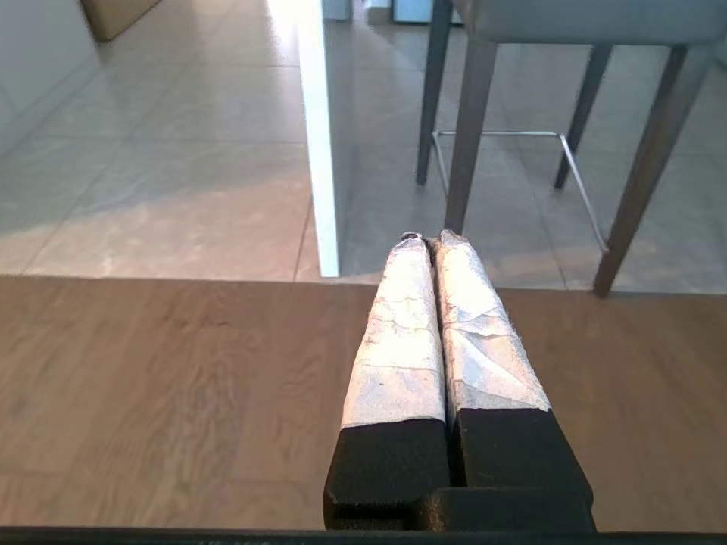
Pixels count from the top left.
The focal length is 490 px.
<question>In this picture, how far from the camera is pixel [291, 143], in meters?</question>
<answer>1.509 m.</answer>
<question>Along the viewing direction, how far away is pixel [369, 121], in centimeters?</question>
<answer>159.6 cm.</answer>
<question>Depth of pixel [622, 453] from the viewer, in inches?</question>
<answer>30.8 in.</answer>
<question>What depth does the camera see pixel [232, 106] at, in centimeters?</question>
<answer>169.0 cm.</answer>
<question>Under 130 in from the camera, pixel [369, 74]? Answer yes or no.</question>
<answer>Yes.</answer>
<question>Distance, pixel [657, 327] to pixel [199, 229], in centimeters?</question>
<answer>104.4 cm.</answer>
